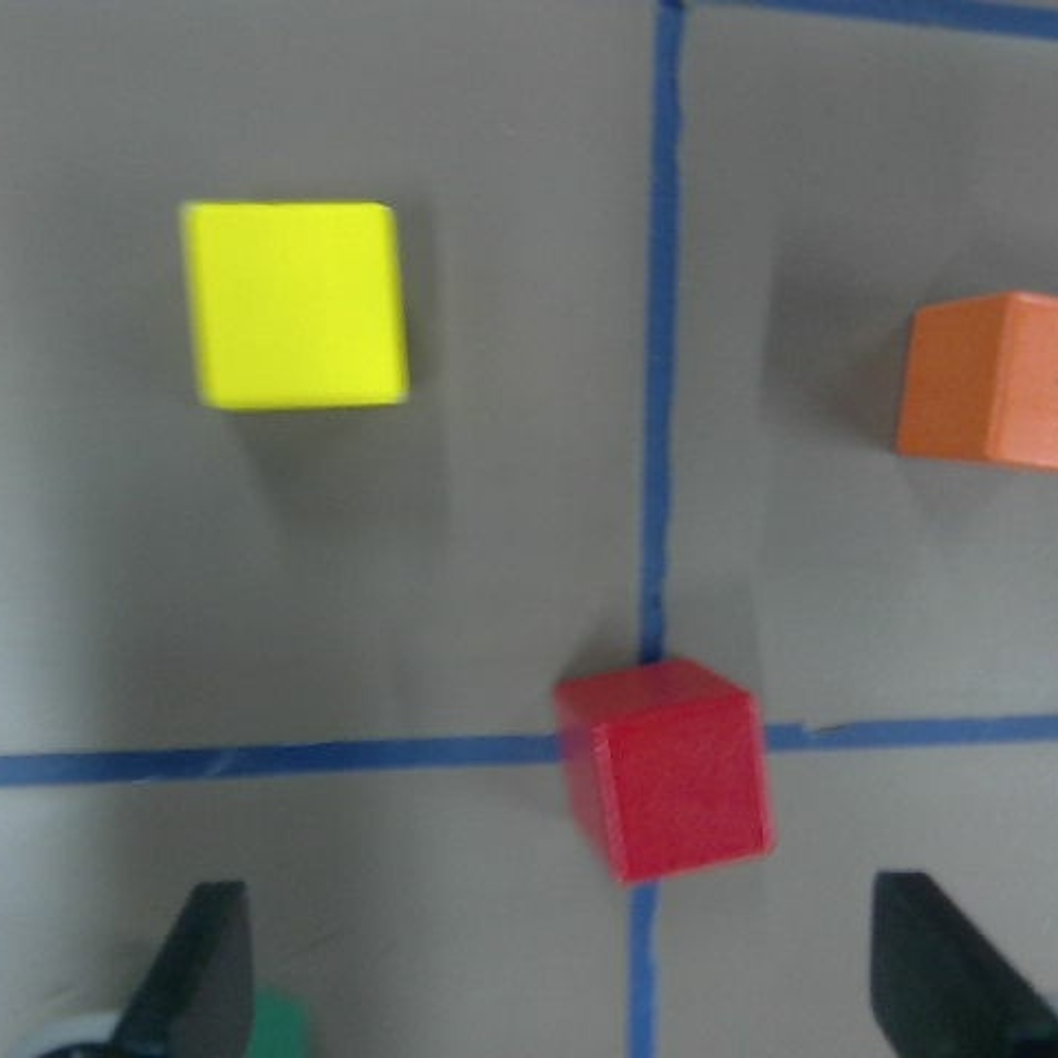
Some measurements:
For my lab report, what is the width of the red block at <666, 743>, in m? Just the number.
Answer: 0.061
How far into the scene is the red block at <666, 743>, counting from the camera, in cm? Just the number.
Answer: 28.5
